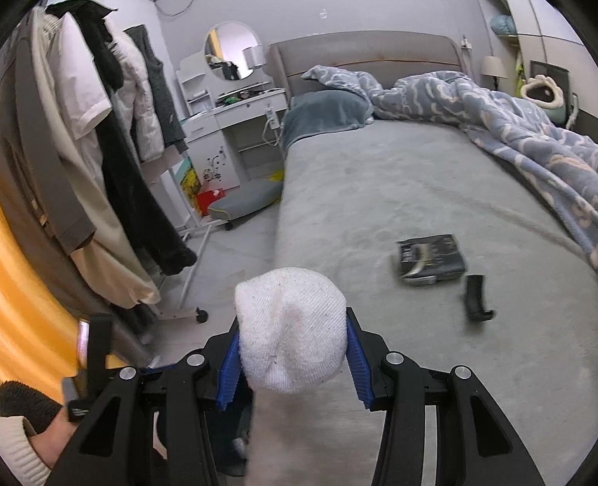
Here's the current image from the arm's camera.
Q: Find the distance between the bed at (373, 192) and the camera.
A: 39.2 cm
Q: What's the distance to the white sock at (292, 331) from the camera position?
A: 9.3 cm
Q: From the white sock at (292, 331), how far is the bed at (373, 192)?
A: 35.0 cm
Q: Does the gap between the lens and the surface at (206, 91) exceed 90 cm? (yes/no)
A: yes
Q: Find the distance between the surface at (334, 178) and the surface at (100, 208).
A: 54.2 cm
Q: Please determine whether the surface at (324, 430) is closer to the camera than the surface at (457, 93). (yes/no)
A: yes
